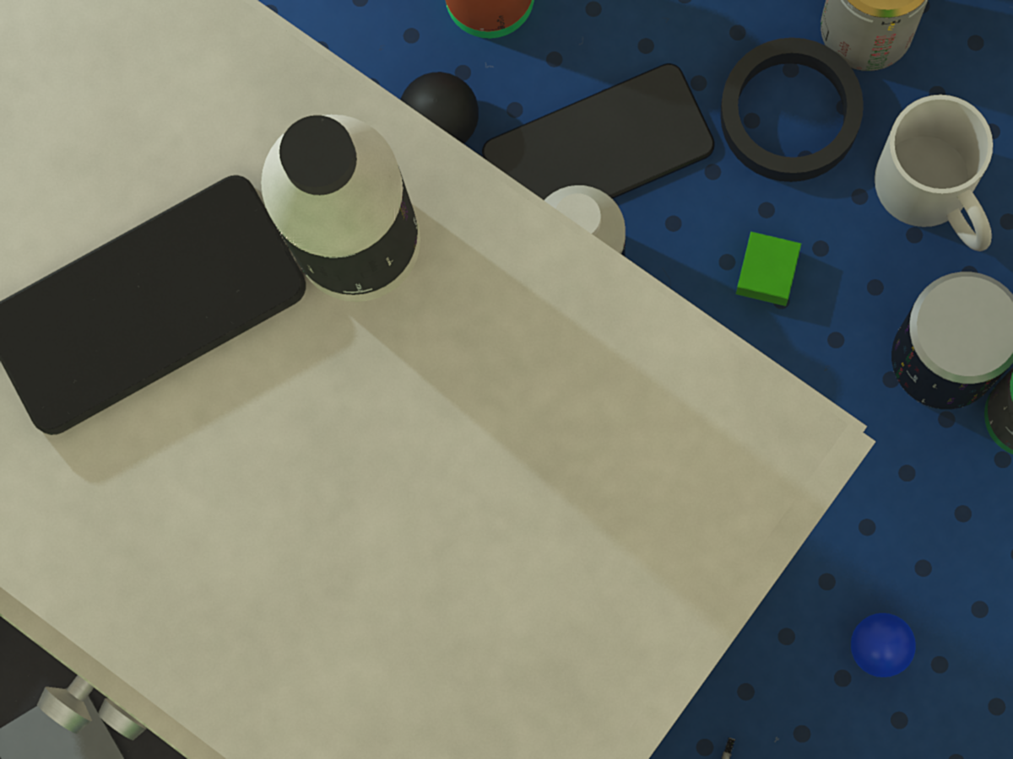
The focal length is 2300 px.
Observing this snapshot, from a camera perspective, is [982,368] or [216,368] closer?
[216,368]

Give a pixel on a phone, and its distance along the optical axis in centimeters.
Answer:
(146,304), 106.1 centimeters

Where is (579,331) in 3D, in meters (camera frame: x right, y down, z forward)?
(0.034, -0.022, 1.057)

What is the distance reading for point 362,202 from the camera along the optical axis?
0.948 m

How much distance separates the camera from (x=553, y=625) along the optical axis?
1.034 meters

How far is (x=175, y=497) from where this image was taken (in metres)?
1.052

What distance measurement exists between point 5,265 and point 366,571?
0.224 m

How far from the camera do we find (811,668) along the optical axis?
1559 millimetres

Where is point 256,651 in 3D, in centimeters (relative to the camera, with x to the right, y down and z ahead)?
(-11.3, 12.3, 103.8)

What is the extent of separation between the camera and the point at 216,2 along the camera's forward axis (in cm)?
109.4

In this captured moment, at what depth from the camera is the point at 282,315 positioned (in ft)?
3.495

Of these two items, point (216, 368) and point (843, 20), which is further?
point (843, 20)

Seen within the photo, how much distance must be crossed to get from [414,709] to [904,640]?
0.578m

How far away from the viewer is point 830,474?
40.93 inches

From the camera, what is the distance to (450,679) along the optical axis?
103.2 cm

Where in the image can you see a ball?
(883, 645)

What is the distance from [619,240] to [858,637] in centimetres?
30.9

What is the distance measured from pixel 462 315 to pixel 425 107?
1.797 ft

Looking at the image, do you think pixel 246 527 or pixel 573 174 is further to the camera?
pixel 573 174
